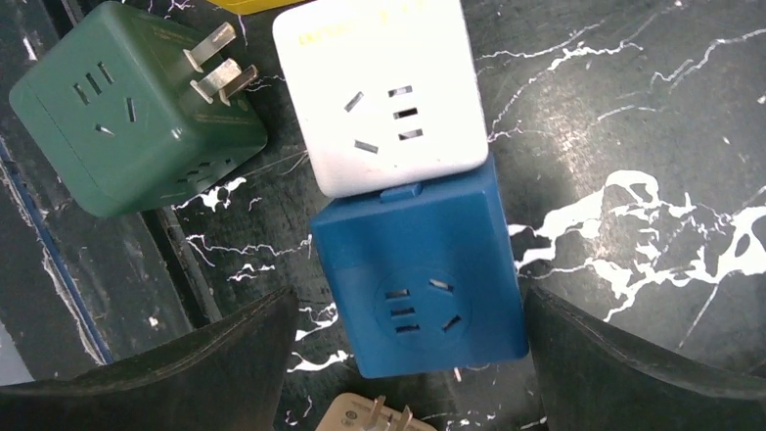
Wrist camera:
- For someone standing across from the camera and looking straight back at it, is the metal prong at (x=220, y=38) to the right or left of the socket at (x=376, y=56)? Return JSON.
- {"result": "right"}
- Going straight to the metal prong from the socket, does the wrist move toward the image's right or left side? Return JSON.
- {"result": "left"}
